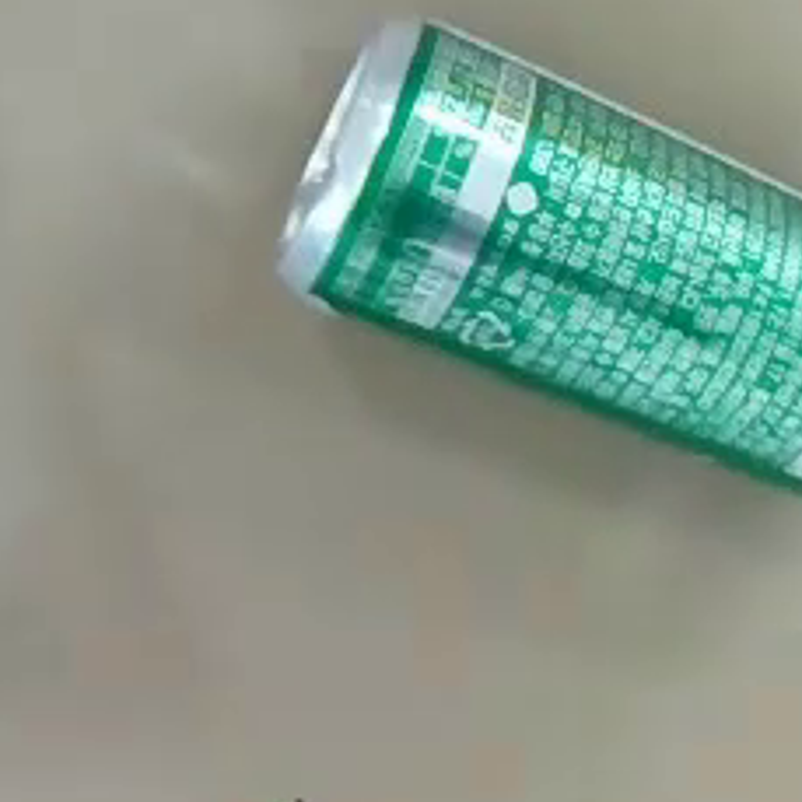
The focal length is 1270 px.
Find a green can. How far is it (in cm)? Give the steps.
Location: (670, 278)
Edge pixels: (615, 419), (730, 159)
Size in the image = √((730 - 615)² + (419 - 159)²) = 284 px
Actual size ≈ 4.8 cm
Depth = focal length · actual size / size in the image = 1270 · 4.8 / 284 = 21.5 cm
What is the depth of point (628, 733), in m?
0.287
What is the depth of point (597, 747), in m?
0.287
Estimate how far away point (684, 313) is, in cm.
20.5
